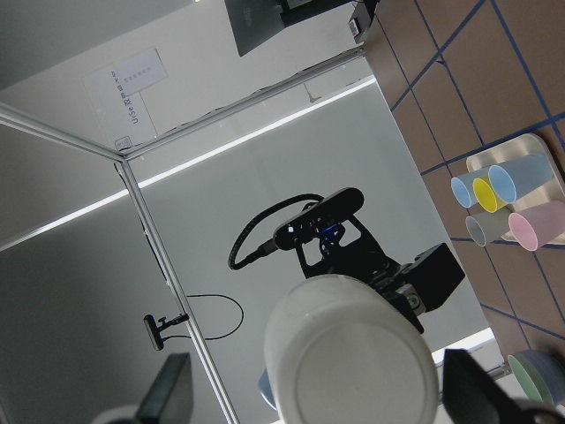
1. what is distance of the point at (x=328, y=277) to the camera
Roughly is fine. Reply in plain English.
Looks like 1 ft.
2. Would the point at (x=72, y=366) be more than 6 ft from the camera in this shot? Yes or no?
yes
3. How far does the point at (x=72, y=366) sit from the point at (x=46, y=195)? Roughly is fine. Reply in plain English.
Approximately 3 ft.
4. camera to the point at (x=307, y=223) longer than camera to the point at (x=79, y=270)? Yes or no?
no
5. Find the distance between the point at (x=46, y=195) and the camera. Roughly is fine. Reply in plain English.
Looks like 8 ft.
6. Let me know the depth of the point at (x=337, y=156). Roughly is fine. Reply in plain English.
The camera is 8 ft from the point at (x=337, y=156).
